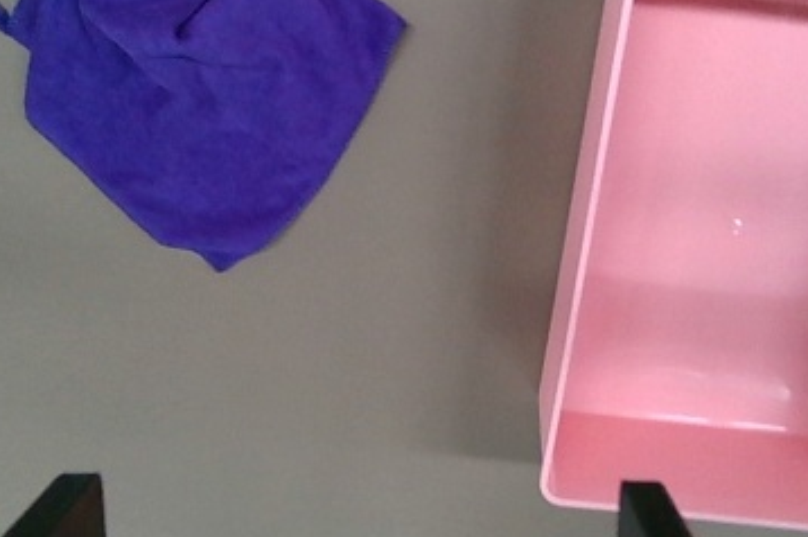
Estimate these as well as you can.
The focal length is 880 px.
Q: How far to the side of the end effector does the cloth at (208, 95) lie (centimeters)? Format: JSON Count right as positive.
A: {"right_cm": -12.6}
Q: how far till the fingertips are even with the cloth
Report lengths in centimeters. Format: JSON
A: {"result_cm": 41.0}
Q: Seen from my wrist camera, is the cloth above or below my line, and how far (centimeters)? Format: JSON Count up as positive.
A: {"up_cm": 6.7}
